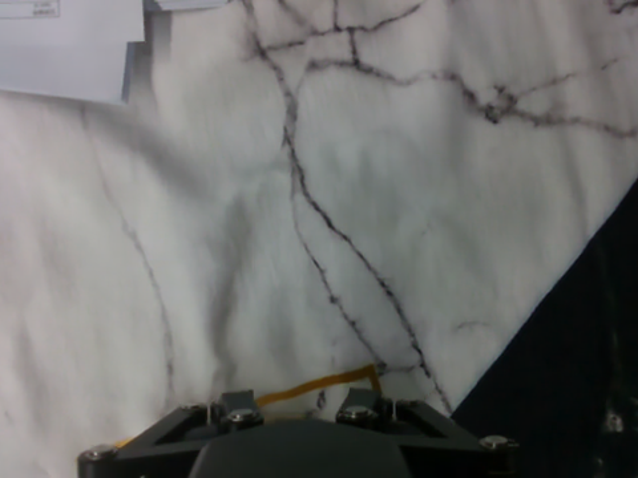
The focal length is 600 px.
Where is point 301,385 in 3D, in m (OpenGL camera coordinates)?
(-0.010, -0.081, -0.332)

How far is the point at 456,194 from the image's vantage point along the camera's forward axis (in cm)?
32.3

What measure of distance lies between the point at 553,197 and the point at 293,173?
14.1cm

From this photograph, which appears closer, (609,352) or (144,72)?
(144,72)

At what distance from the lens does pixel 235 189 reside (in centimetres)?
31.5

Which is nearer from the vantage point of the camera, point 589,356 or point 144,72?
point 144,72

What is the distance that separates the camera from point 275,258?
0.323 meters

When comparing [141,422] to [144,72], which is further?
[141,422]

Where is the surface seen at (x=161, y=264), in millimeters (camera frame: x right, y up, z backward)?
(-84, -14, -319)

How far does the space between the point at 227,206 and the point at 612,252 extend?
21.0 centimetres

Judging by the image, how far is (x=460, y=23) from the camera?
31.2 cm

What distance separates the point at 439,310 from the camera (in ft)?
1.086

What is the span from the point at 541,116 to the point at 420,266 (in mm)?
102

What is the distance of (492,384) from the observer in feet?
1.105

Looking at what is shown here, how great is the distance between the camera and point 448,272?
0.328 metres

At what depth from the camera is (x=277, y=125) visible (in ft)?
1.028

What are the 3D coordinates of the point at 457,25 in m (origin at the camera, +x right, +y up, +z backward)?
(0.072, 0.111, -0.312)

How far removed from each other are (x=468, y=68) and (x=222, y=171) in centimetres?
14.0

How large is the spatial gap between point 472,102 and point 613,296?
132mm

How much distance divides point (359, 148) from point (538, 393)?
0.556ft

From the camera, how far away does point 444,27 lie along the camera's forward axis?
31.2 centimetres
